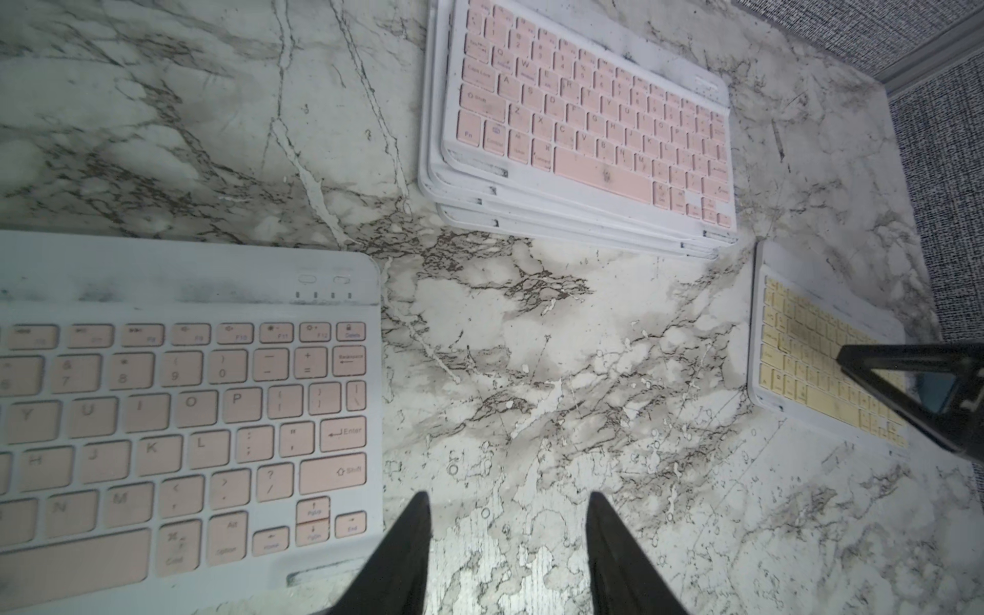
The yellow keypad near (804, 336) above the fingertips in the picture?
yes
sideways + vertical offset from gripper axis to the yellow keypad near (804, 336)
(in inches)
right: 11.3in, down: 3.1in
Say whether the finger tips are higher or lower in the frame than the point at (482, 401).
lower
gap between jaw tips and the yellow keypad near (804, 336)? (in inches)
14.5in
